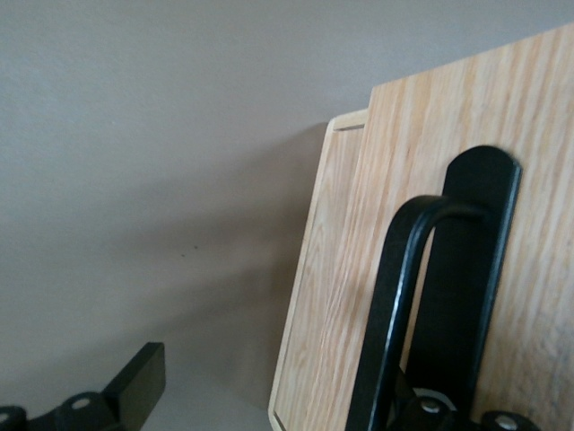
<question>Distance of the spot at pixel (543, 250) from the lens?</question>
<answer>That's 0.112 m.</answer>
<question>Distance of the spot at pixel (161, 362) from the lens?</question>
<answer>That's 0.145 m.</answer>
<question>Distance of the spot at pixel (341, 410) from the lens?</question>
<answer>That's 0.184 m.</answer>
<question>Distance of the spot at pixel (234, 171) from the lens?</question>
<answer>That's 0.332 m.</answer>
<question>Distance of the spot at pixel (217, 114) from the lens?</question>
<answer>That's 0.317 m.</answer>
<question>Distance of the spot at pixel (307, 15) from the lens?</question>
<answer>That's 0.336 m.</answer>
